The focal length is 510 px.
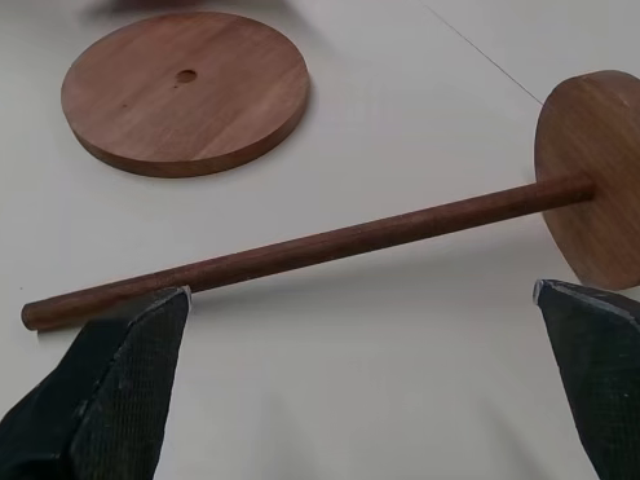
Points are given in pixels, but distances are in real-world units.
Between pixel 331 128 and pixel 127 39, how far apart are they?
5.62 inches

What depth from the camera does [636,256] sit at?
0.19 metres

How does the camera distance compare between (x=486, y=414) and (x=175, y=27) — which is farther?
(x=175, y=27)

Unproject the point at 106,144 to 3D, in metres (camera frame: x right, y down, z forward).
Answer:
(-0.109, -0.048, 0.261)

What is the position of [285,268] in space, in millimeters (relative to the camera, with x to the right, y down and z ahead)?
(-13, 12, 202)

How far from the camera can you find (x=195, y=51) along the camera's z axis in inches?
12.22

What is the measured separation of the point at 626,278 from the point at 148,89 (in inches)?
9.95

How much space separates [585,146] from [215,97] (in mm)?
186

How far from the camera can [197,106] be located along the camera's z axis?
0.28 m

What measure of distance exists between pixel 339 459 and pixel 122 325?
0.13 meters

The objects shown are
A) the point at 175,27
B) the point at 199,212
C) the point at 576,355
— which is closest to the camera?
the point at 576,355

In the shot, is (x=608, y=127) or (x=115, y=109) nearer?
(x=608, y=127)

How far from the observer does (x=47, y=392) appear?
0.202ft

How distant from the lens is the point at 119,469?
6.6cm

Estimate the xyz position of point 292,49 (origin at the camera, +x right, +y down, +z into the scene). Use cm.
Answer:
(-1.6, -11.5, 31.3)

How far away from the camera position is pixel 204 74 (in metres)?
0.30

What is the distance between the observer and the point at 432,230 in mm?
205

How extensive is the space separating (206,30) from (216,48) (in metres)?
0.02

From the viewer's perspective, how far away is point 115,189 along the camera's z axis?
0.842 feet

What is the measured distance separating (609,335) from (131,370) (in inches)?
2.79

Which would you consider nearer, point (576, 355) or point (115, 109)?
point (576, 355)

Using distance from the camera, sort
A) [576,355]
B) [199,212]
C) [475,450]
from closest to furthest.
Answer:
[576,355], [475,450], [199,212]

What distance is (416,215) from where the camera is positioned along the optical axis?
0.20m
